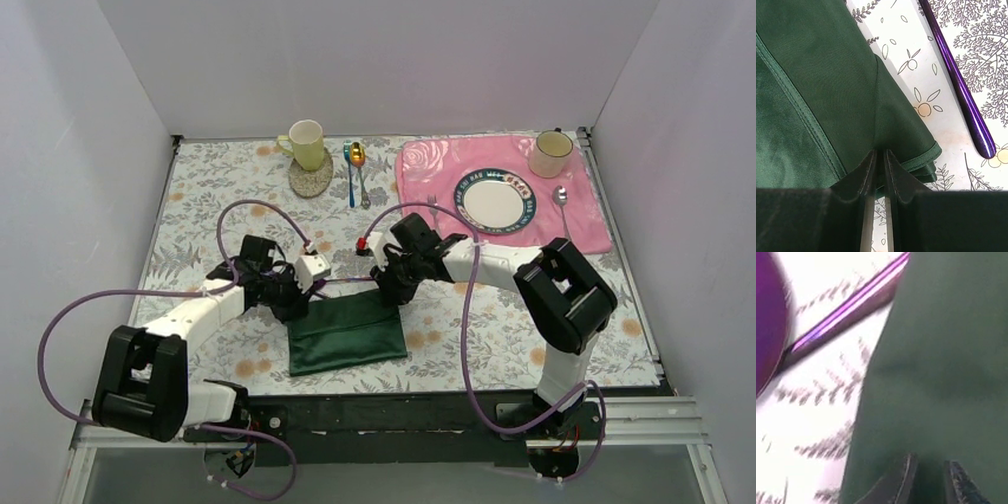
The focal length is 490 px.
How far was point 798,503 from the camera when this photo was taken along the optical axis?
0.17 m

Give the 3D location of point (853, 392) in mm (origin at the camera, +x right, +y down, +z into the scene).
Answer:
(-9, 5, 165)

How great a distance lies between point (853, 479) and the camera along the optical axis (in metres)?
0.16

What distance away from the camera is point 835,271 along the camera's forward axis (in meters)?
0.16

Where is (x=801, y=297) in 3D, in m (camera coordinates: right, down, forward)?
(-0.025, -0.026, 0.161)

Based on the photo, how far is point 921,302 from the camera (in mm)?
157

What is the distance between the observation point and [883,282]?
0.16m

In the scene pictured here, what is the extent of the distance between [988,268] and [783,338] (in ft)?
0.22

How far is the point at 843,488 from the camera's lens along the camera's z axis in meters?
0.17

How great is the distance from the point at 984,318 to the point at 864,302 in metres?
0.04

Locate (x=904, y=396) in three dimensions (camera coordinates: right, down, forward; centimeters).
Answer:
(0.8, 0.6, 15.9)

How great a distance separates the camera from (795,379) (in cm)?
16.5

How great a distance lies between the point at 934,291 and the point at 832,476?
71mm

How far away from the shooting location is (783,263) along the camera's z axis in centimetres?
16.0

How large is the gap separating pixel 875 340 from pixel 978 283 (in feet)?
0.12

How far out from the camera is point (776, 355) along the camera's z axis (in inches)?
6.05
